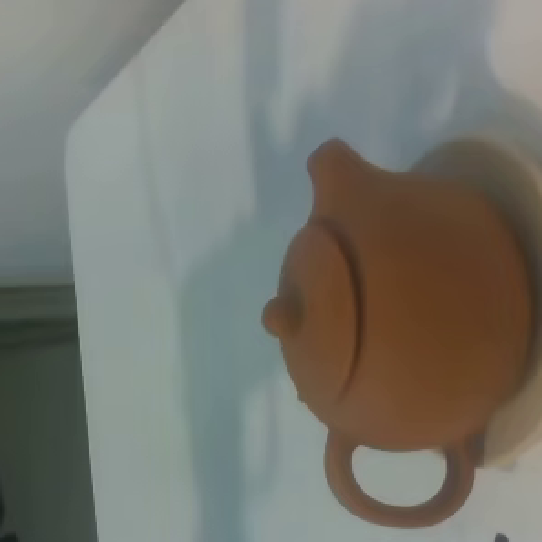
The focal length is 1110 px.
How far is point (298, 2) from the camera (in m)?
0.500
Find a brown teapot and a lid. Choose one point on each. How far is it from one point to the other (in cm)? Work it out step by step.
Brown teapot: at (398, 314), depth: about 32.2 cm
Lid: at (312, 318), depth: about 32.9 cm
Offset across the image: about 2.4 cm
Depth offset = 32.9 - 32.2 = 0.7 cm
Total distance = sqrt(offset across the image^2 + depth offset^2) = sqrt(2.4^2 + 0.7^2) = 2.5 cm
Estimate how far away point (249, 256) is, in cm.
54.4
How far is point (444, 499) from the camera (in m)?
0.354
